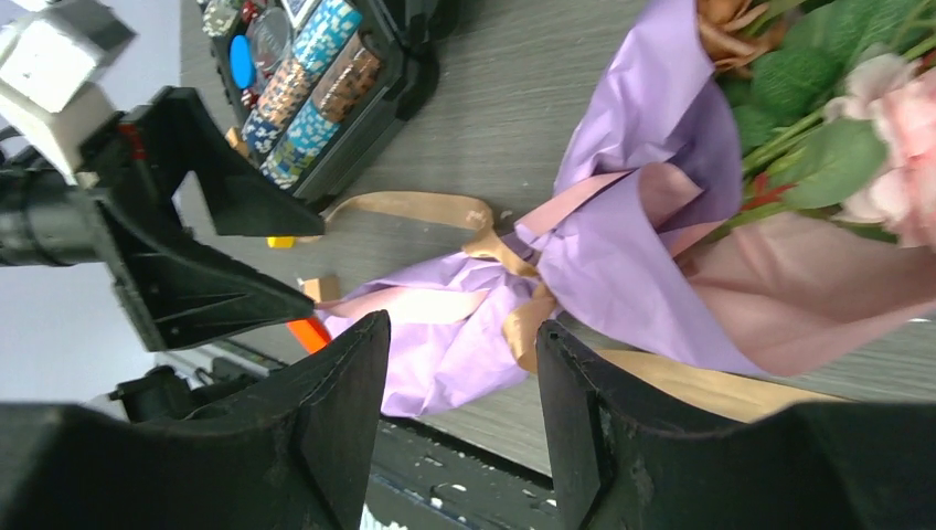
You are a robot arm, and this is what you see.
### Sideways direction to move the gripper toward the bouquet seen at <697, 209>?
right

### If the tan ribbon seen at <742, 398> were slid to the bouquet seen at <697, 209>, which way would it move in the image, down or up?
up

### Hey, the gripper's getting a bit close to the tan ribbon seen at <742, 398> — which way should it scoot sideways to back off?
left

